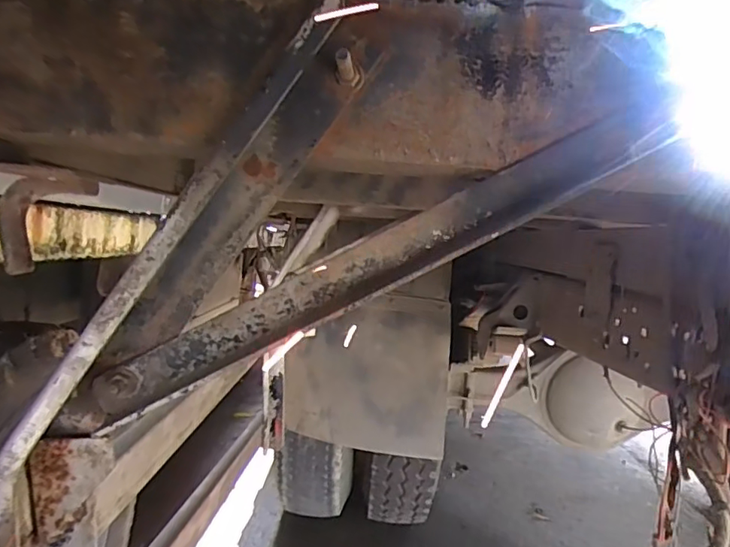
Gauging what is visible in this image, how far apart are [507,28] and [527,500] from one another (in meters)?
2.059

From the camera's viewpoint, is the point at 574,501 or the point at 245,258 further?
the point at 574,501

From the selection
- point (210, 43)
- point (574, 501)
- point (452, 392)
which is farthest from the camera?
point (574, 501)

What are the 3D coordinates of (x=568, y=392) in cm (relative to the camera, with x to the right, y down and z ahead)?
(68.3, 39.9, 177.5)

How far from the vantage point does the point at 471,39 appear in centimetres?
32.1

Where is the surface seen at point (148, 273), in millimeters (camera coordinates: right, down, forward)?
(-119, 0, 292)

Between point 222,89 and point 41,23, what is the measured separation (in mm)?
117

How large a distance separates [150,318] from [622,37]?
33.2 centimetres

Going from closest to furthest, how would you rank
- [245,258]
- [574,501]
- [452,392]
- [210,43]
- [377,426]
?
[210,43] < [245,258] < [377,426] < [452,392] < [574,501]

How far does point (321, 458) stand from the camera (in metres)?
1.472

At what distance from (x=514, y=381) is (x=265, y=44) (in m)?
1.612

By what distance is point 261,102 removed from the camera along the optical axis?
0.282m

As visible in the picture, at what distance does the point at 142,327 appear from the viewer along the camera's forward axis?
0.327 m

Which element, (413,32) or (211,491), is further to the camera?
(211,491)

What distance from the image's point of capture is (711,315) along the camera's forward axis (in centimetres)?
59.4

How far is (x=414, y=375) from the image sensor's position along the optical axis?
1388 millimetres

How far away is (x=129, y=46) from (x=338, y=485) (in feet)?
4.751

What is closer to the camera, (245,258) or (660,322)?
(660,322)

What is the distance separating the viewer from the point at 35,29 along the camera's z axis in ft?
1.052

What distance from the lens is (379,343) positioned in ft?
4.607

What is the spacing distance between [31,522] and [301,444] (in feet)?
3.805

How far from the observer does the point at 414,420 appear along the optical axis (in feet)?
4.484

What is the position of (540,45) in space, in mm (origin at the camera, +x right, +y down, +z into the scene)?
(106, -139, 321)
